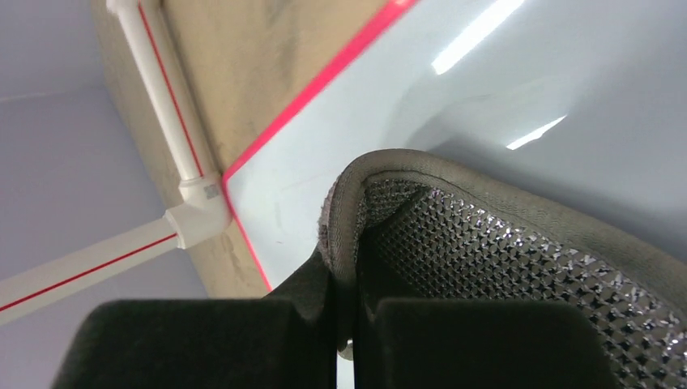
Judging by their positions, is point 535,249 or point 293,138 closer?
point 535,249

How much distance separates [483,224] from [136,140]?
0.625m

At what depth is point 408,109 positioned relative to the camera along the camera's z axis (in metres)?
0.112

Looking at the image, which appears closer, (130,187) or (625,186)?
(625,186)

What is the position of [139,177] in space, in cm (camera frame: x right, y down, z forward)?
(-37.6, -4.0, 62.4)

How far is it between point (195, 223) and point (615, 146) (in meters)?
0.267

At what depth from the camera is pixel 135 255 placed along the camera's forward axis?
0.812 ft

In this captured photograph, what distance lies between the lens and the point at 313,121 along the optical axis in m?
0.155

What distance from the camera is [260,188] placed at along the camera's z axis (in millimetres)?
230

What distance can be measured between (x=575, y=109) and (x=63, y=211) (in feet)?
2.310

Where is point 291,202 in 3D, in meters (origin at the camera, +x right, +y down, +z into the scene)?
(-0.034, 0.002, 0.203)

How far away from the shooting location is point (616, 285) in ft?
0.276

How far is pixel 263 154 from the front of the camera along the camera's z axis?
0.208 metres

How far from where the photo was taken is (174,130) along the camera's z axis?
259 millimetres

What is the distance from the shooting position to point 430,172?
107mm

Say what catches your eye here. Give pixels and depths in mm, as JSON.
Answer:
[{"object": "whiteboard", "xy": [567, 97], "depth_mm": 76}]

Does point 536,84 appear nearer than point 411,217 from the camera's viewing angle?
Yes

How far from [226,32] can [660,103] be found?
0.190 metres
